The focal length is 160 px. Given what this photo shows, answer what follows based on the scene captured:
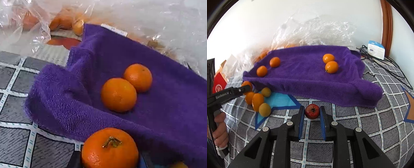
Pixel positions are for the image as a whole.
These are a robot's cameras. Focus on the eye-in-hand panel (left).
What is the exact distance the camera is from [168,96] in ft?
0.816

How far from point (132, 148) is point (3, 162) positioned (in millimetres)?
98

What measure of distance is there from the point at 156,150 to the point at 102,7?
0.300m

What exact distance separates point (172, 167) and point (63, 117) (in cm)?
11.5

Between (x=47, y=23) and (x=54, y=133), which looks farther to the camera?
(x=47, y=23)

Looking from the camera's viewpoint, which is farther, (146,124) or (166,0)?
(166,0)

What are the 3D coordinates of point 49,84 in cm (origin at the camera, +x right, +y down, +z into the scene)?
(-4.5, -0.1, 12.9)

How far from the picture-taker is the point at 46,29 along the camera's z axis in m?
0.186

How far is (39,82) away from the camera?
5.24 inches

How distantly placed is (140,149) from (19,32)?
216 millimetres

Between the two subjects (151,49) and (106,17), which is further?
(106,17)

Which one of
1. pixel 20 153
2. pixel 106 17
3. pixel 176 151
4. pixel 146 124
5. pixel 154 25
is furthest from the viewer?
pixel 154 25

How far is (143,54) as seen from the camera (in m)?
0.290

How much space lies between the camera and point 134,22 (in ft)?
1.131

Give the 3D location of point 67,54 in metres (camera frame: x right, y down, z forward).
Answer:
(-0.057, -0.047, 0.251)

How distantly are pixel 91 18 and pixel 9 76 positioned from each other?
0.691 ft

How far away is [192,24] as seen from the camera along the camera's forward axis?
36.1 centimetres

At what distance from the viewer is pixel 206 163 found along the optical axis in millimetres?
140

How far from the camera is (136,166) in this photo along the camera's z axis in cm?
10.0

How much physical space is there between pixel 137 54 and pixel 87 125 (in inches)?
7.76

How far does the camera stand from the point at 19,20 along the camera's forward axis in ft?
0.691

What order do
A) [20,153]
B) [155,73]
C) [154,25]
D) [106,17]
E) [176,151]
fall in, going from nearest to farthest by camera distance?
[20,153] < [176,151] < [155,73] < [106,17] < [154,25]

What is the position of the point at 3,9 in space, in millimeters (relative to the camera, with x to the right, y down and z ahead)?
(-158, -128, 204)
